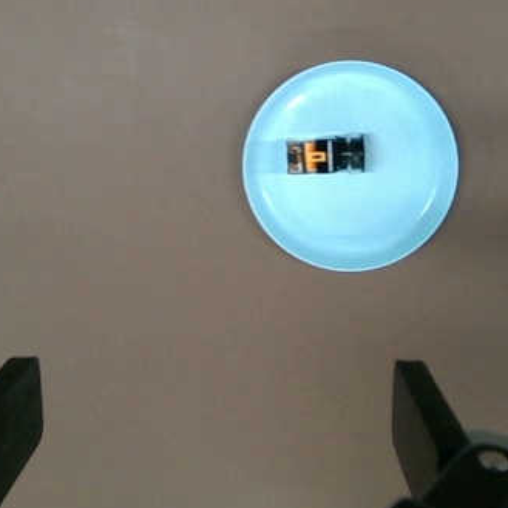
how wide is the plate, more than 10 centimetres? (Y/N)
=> Y.
